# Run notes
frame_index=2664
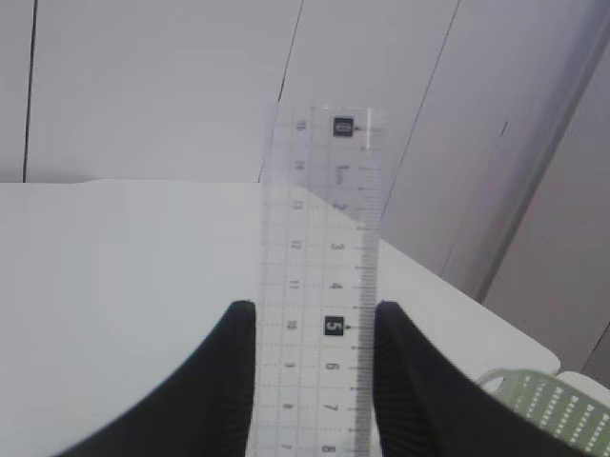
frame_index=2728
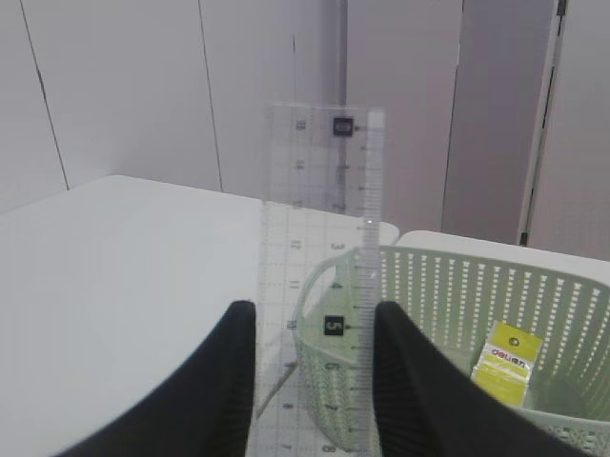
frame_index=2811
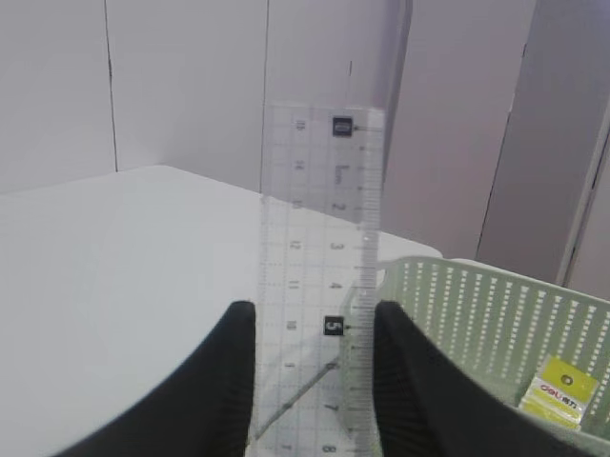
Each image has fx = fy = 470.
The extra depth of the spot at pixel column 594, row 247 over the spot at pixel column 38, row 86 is 782 mm.
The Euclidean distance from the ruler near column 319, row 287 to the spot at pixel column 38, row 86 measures 750 mm.
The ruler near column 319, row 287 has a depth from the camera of 116 mm.
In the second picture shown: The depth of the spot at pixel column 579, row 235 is 1561 mm.
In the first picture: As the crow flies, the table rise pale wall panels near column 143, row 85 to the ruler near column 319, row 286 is 688 mm.
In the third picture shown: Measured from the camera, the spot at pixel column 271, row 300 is 116 mm away.
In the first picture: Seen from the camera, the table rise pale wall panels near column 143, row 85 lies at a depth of 720 mm.
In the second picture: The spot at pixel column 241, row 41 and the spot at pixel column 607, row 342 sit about 1054 mm from each other.
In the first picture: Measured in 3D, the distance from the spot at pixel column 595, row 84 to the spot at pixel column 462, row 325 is 1229 mm.
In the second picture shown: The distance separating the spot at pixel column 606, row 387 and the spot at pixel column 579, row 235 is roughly 1428 mm.
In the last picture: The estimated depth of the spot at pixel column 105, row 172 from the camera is 846 mm.
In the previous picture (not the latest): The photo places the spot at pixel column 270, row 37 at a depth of 1276 mm.
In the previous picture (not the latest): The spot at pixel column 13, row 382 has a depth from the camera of 402 mm.
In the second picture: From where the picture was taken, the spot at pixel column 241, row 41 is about 1172 mm away.
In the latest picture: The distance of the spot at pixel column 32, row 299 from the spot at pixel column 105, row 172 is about 435 mm.
